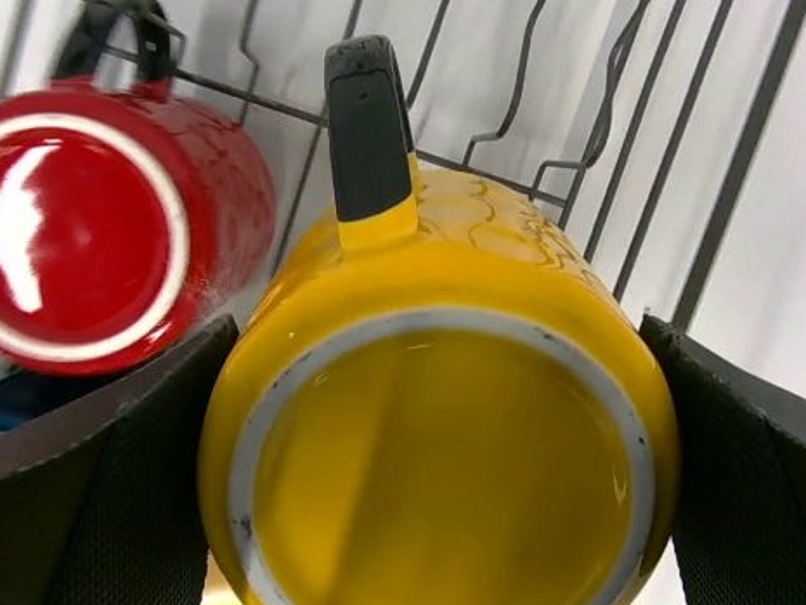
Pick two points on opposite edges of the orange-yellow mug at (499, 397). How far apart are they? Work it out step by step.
Physical size ≈ 7.2 cm
Edges: (254, 314), (679, 458)
Apparent size = √((679 - 254)² + (458 - 314)²) = 449 px
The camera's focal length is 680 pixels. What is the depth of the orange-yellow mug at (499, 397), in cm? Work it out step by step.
Distance from the camera = focal length · physical size / apparent size = 680 · 7.2 / 449 = 10.9 cm
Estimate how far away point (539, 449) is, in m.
0.106
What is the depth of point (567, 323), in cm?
10.0
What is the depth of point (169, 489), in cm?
10.1
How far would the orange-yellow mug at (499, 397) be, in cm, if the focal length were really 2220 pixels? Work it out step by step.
Distance from the camera = focal length · physical size / apparent size = 2220 · 7.2 / 449 = 35.6 cm
